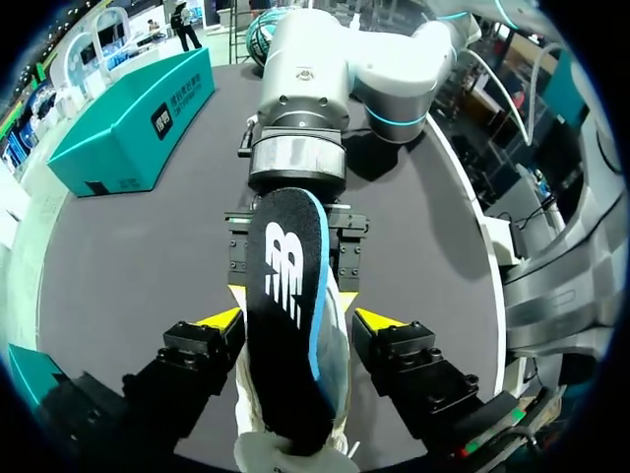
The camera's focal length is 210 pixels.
[request] From the camera's point of view, is the point at (189,289) or the point at (201,347) farther away? Reply in plain English.
[reply] The point at (189,289) is the farther one.
[request] Taking depth into account, what's the distance between the point at (152,254) and the point at (418,288)? Reply in plain English.
[reply] They're about 37.4 centimetres apart.
[request] What's the distance from my viewpoint to the point at (418,288)? Reply in plain English.
[reply] 24.9 centimetres from the camera.
